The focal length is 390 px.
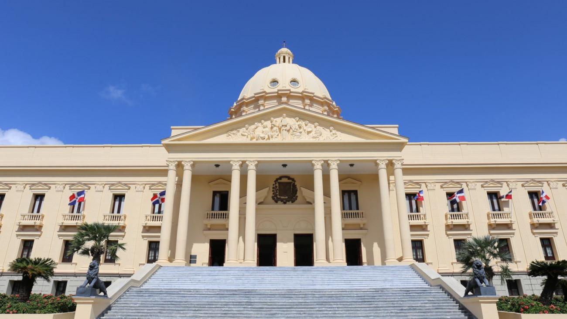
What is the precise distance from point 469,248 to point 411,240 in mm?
7640

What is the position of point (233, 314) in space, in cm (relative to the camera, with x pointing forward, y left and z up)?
(1543, 198, -621)

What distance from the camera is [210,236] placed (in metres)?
30.6

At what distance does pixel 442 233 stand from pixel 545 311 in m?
14.9

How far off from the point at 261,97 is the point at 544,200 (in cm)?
2741

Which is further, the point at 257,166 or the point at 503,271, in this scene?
the point at 257,166

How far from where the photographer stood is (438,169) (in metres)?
32.2

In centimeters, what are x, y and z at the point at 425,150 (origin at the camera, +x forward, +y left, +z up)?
(3356, -1231, 76)

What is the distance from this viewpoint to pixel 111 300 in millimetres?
16219

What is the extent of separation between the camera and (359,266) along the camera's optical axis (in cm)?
2239

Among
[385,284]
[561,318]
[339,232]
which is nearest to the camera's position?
[561,318]

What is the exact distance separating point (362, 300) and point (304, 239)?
571 inches

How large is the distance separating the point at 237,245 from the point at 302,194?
22.7 ft

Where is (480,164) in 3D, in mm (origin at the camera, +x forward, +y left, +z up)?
(31672, -16194, -429)

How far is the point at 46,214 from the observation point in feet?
103

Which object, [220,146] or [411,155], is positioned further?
[411,155]

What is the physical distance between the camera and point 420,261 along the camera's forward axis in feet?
97.9

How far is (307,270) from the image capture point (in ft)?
71.2

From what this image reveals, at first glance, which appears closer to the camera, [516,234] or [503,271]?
[503,271]

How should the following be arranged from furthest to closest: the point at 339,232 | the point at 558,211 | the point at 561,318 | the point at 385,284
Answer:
the point at 558,211, the point at 339,232, the point at 385,284, the point at 561,318

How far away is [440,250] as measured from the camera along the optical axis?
2970 cm

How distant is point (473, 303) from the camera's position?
584 inches

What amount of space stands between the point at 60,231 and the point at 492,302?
1193 inches
